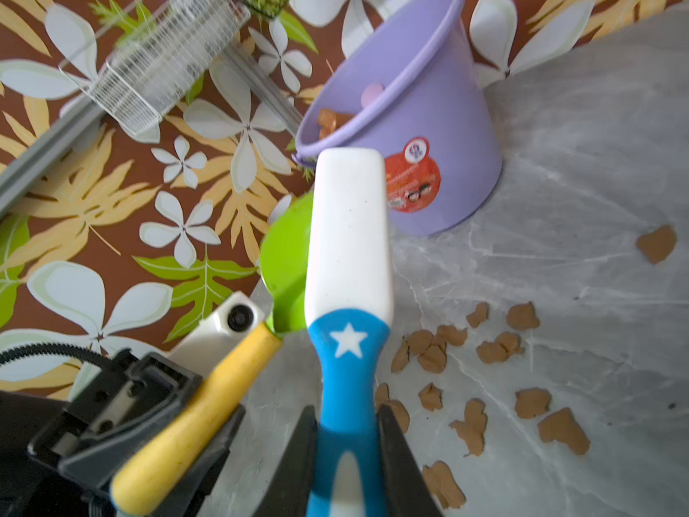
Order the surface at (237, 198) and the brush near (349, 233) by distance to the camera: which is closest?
the brush near (349, 233)
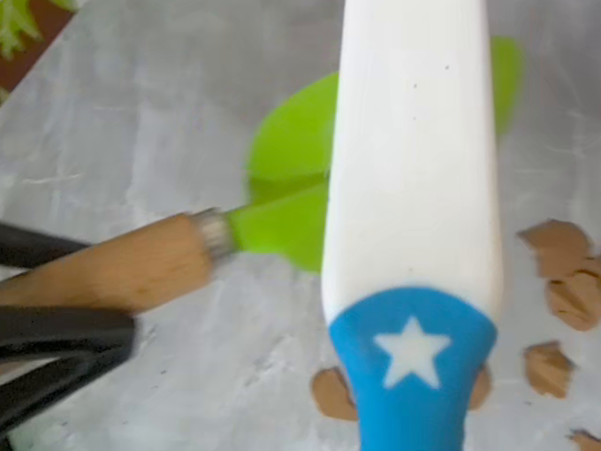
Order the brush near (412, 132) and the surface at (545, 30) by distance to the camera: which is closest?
the brush near (412, 132)
